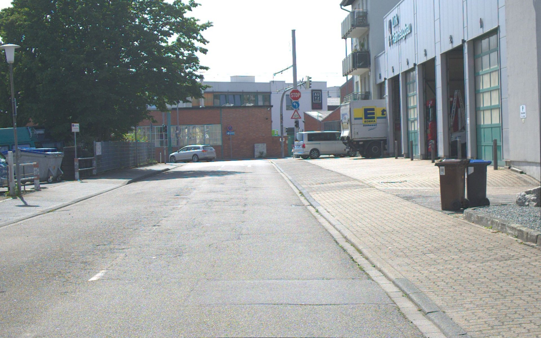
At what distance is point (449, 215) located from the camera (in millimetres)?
16590

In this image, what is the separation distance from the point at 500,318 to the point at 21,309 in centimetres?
439

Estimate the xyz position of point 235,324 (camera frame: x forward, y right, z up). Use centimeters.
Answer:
(808, -28, -132)

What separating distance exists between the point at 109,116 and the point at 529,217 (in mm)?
37022

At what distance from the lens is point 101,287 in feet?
34.0

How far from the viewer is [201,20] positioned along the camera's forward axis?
52302 millimetres

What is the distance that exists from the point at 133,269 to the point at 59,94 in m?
38.3

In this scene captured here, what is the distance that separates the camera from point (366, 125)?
6022 cm

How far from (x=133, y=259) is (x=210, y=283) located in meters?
2.46

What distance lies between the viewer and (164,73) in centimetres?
4985

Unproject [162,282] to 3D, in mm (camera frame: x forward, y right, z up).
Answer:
(10466, -1156, -1265)

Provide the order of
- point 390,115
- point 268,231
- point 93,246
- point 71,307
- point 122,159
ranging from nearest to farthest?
1. point 71,307
2. point 93,246
3. point 268,231
4. point 122,159
5. point 390,115

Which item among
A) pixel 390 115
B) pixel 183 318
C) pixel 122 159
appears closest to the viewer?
pixel 183 318

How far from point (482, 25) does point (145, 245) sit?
80.2 feet

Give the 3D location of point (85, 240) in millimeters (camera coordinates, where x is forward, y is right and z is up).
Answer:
(15214, -2881, -1171)

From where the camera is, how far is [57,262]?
1250 centimetres

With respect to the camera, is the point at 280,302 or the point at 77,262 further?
the point at 77,262

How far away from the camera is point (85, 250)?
13878 mm

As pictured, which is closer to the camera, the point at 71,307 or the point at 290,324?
the point at 290,324

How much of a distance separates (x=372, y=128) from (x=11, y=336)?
53288 millimetres

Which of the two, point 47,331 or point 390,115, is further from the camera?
point 390,115

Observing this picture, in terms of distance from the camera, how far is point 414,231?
14835mm

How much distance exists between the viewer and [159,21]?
1999 inches
